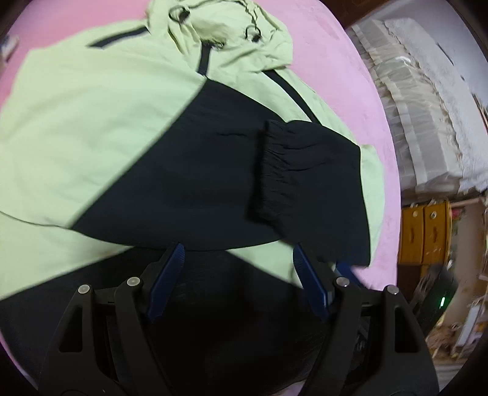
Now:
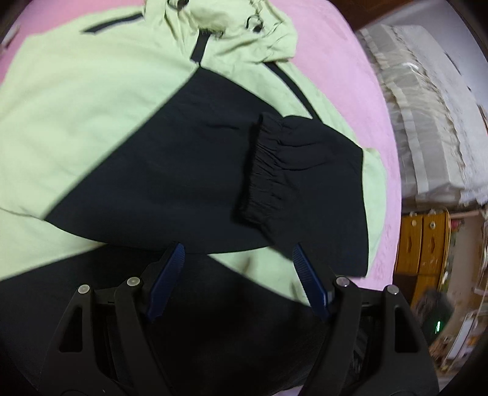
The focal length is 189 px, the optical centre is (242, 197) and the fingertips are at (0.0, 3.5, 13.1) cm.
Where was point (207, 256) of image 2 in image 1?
[225, 251]
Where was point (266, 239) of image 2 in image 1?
[277, 234]
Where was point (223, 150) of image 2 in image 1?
[234, 157]
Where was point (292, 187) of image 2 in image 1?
[297, 186]
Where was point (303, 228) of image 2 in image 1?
[308, 223]
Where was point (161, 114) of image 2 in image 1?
[177, 125]
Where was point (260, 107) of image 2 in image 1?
[264, 114]
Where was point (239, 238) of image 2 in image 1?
[252, 234]
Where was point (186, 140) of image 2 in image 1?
[201, 150]
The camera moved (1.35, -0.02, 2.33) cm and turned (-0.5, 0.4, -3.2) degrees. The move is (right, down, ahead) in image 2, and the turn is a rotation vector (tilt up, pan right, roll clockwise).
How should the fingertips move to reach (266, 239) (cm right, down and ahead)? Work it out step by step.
Same point in image 1: (277, 234)
Lens distortion: small
Without the rotation = (277, 234) rotated by (0.5, -0.4, 3.2) degrees = (274, 234)
Parallax in x = 274 − 266 = 8 px, too small to triangulate
Estimated depth ≈ 19.2 cm
Right of the camera = (x − centre x) × depth ÷ focal length = (266 − 242) × 19.2 ÷ 189 = 2.4 cm
Down from the camera = (y − centre y) × depth ÷ focal length = (239 − 197) × 19.2 ÷ 189 = 4.3 cm
Offset = (right, down, depth) − fingertips = (2.4, 4.3, 19.2) − (0.0, 3.5, 13.1) = (2.4, 0.8, 6.1) cm
Would the fingertips close on that exact spot? no
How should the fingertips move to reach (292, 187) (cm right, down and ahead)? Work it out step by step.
Same point in image 1: (297, 186)
Lens distortion: small
Without the rotation = (297, 186) rotated by (0.5, -0.4, 3.2) degrees = (296, 187)
Parallax in x = 296 − 292 = 4 px, too small to triangulate
Estimated depth ≈ 20.9 cm
Right of the camera ≈ 5.7 cm
Down from the camera ≈ -1.1 cm
Offset = (right, down, depth) − fingertips = (5.7, -1.1, 20.9) − (0.0, 3.5, 13.1) = (5.7, -4.6, 7.8) cm
Would the fingertips close on that exact spot? no
